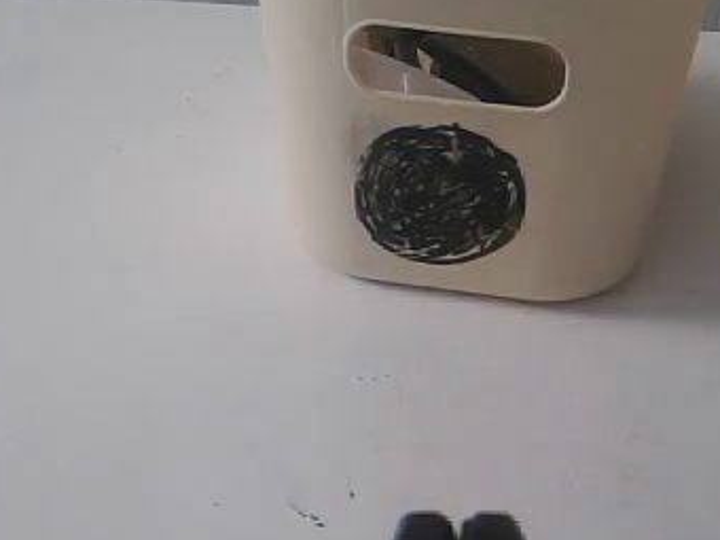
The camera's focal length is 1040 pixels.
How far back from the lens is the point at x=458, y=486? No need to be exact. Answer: It's about 34 centimetres away.
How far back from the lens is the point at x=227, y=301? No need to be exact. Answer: It's about 43 centimetres away.
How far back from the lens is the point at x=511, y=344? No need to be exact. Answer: It's about 41 centimetres away.
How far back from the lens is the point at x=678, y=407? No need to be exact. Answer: It's about 38 centimetres away.
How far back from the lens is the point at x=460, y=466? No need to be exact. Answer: It's about 35 centimetres away.
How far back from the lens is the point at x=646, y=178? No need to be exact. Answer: It's about 40 centimetres away.
